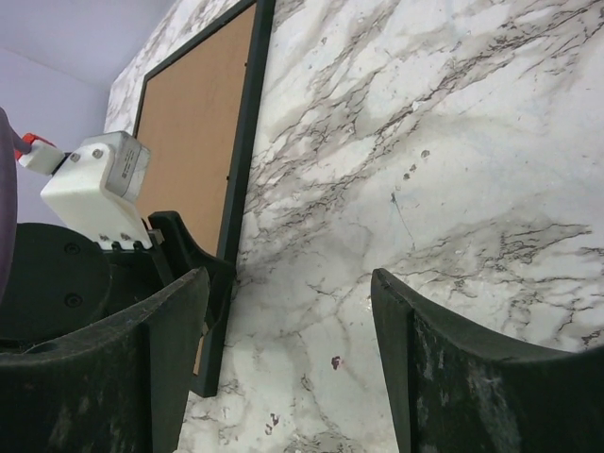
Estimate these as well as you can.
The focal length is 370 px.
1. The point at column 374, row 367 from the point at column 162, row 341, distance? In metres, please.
0.172
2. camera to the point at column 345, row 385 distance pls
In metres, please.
0.250
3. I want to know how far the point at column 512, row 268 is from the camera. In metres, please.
0.192
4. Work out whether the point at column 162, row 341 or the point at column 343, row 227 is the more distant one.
point at column 343, row 227
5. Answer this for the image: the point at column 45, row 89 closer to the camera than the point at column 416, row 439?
no
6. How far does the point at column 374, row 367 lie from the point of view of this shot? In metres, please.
0.238
